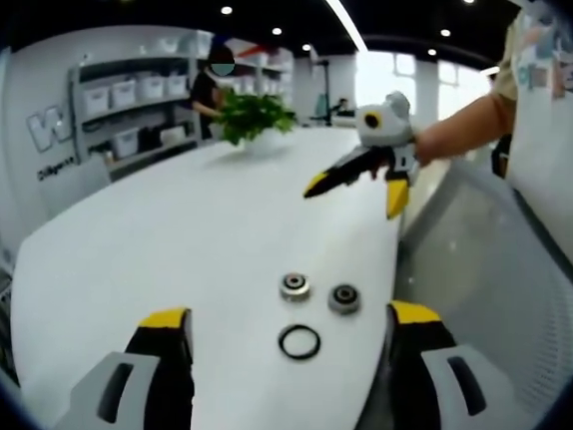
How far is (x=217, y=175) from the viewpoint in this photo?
2.410ft

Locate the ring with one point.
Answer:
(299, 342)

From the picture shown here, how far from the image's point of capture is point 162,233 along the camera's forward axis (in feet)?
1.344

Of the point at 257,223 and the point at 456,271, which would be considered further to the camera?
the point at 257,223

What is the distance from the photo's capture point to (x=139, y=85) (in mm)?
1453

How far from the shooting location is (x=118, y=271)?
11.79 inches

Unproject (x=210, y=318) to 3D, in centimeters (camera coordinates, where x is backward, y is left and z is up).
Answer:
(-23.8, 9.8, -13.4)

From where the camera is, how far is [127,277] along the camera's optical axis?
28.8 cm

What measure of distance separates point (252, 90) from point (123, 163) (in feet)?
7.602

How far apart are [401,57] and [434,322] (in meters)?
5.230

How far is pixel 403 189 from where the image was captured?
0.233 m

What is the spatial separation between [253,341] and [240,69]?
3.621 m

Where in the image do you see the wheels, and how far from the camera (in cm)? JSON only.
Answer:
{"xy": [295, 287], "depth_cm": 26.0}

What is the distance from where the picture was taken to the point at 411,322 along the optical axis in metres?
0.075

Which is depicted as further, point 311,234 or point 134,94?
point 134,94

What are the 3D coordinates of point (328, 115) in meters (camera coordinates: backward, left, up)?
(-1.983, -0.437, 1.022)

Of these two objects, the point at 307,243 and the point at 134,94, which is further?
the point at 134,94

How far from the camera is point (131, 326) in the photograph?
0.679 feet

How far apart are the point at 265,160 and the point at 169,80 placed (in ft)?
6.149
